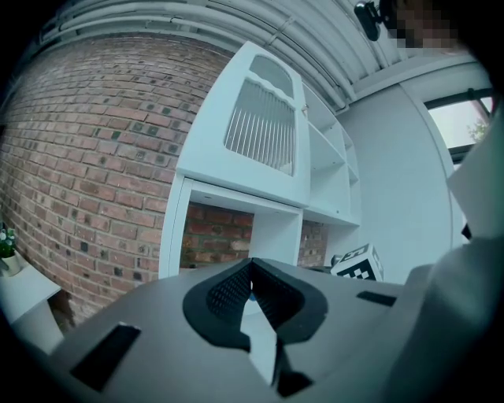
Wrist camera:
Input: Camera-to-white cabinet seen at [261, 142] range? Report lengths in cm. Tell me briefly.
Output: I'd say 24.0 cm.
